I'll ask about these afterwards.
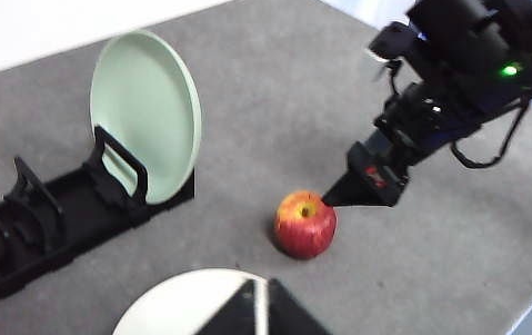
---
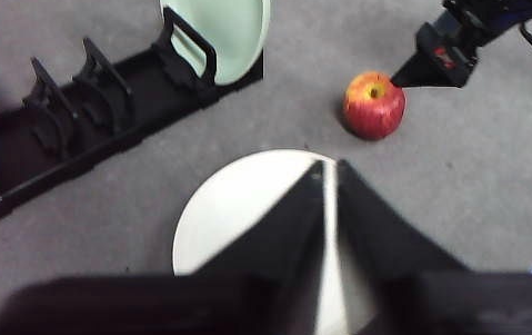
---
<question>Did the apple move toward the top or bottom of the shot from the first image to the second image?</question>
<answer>top</answer>
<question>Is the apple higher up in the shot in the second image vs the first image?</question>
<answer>yes</answer>
